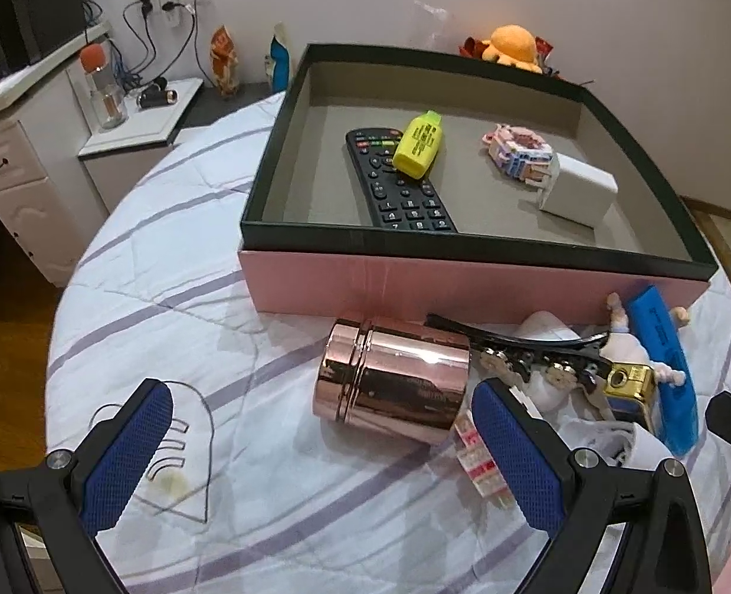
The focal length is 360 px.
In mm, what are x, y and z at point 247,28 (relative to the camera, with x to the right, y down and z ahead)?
(-331, -812, 834)

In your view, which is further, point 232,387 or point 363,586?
point 232,387

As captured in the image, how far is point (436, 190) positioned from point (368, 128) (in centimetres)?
7.3

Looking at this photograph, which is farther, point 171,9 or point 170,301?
point 171,9

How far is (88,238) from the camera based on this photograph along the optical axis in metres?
0.818

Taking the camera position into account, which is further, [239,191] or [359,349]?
[239,191]

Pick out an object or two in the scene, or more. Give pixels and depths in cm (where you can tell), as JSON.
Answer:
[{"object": "remote", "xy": [399, 183], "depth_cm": 20.9}, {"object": "rose-gold tin", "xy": [390, 381], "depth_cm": 12.2}, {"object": "yellow highlighter", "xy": [419, 142], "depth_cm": 21.9}, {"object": "black hair clip", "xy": [515, 345], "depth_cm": 15.2}, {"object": "blue highlighter", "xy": [664, 355]}, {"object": "white charger", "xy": [579, 189], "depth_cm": 20.8}]

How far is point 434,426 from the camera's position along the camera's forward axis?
0.122m

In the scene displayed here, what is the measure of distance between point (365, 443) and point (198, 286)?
11.7cm

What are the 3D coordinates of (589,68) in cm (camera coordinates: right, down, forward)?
(88.2, -82.4, 97.6)

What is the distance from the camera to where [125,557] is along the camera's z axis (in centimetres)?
10.0

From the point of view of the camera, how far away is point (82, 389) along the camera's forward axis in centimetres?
13.7

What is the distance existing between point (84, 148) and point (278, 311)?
1003 millimetres

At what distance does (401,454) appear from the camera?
0.470 ft

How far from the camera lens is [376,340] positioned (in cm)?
12.9

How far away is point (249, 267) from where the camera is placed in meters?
0.149

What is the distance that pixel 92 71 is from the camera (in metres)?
0.604

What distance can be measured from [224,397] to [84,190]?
101.3 centimetres
